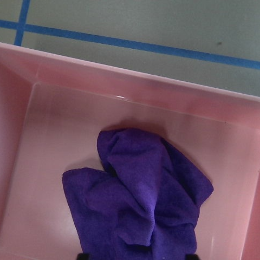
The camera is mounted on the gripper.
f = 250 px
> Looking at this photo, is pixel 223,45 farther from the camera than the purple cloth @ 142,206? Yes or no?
yes
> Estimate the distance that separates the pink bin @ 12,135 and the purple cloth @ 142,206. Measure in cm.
17.6 centimetres
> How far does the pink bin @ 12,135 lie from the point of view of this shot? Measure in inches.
11.7 inches
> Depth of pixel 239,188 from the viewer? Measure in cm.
32.2 centimetres
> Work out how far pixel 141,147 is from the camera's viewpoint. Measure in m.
0.285 metres
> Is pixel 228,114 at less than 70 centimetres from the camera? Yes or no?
yes
